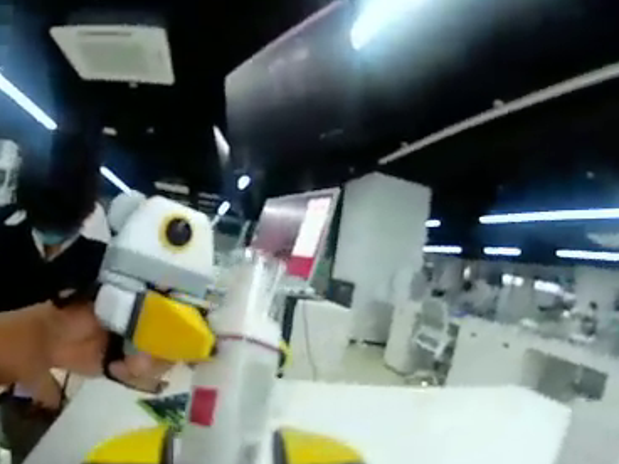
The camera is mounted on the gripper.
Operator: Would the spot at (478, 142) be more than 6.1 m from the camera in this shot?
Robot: no
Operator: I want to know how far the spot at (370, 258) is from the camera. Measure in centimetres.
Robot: It's about 507.7 cm away.
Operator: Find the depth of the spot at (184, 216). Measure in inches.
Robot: Around 9.7 in.
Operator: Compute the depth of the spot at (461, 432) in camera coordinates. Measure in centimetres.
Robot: Its depth is about 54.9 cm.
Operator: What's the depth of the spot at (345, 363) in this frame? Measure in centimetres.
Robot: Roughly 365.3 cm.
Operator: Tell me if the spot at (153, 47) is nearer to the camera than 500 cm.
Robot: yes
